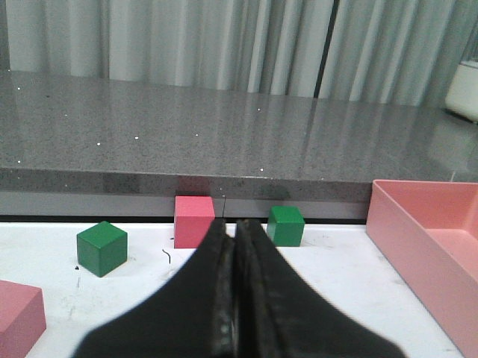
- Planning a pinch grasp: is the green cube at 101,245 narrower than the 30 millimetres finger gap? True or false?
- False
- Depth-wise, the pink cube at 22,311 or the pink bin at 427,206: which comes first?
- The pink cube
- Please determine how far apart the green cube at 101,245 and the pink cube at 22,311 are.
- 131 millimetres
